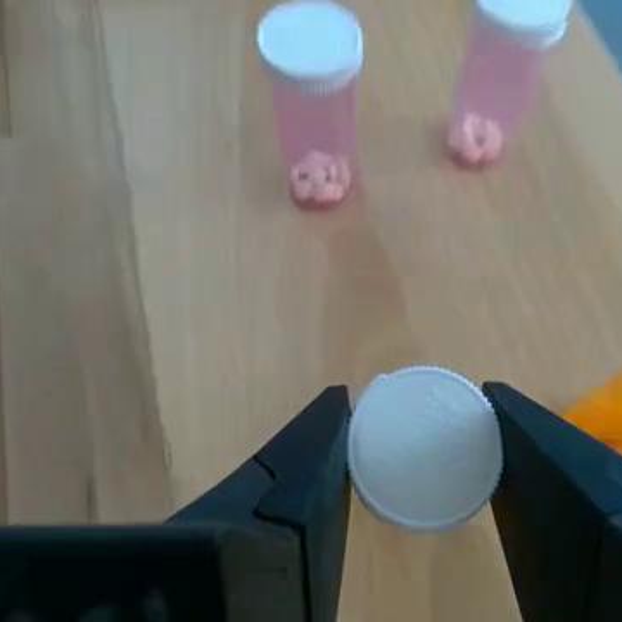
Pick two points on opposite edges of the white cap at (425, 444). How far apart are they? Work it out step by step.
Real size ≈ 2.6 cm
Endpoints: (425, 368), (425, 529)
Size in the image = 529 - 368 = 161 px
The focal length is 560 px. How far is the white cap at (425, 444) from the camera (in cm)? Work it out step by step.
Distance from the camera = focal length × real size / size in the image = 560 × 2.6 / 161 = 9.0 cm
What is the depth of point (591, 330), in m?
0.181
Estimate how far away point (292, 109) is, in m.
0.151
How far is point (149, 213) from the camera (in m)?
0.188
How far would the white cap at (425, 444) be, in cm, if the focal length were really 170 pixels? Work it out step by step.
Distance from the camera = focal length × real size / size in the image = 170 × 2.6 / 161 = 2.7 cm
